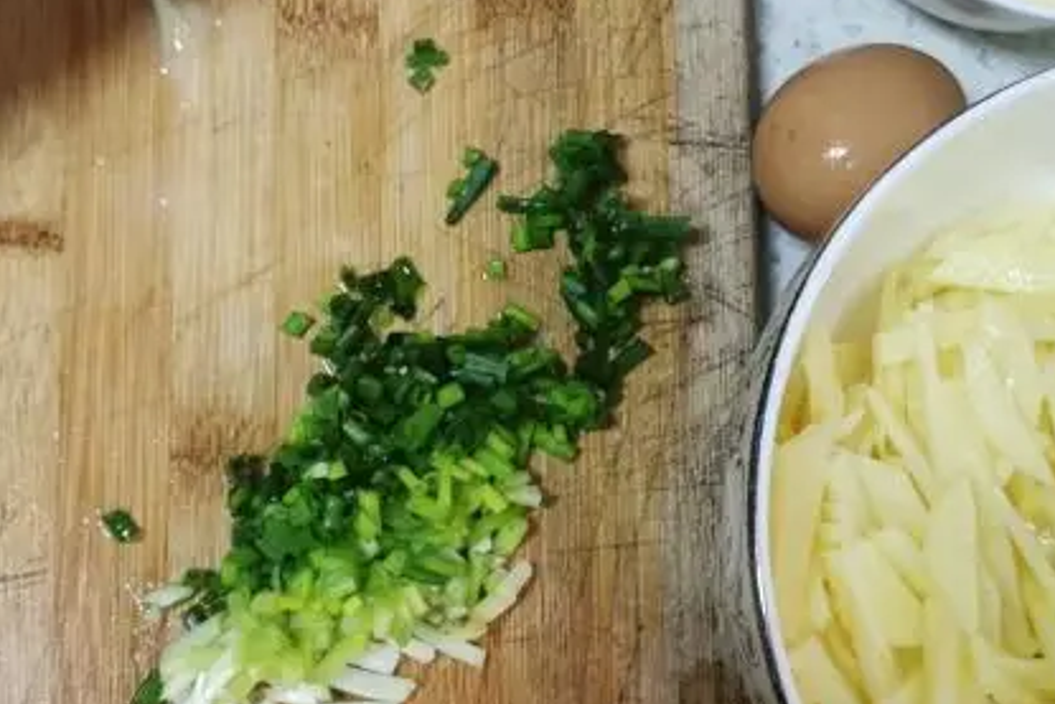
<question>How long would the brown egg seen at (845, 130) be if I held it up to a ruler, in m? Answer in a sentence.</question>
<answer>From one end to the other, the brown egg seen at (845, 130) is roughly 0.05 m.</answer>
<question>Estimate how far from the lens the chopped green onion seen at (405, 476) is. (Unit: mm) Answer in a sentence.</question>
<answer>Relative to the camera, the chopped green onion seen at (405, 476) sits at a depth of 499 mm.</answer>
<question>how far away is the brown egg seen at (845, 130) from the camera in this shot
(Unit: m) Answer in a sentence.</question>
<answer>Measured from the camera, the brown egg seen at (845, 130) is 0.50 m away.</answer>
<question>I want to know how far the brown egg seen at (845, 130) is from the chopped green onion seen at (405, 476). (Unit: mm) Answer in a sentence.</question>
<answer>The estimated distance from the chopped green onion seen at (405, 476) to the brown egg seen at (845, 130) is 130 mm.</answer>
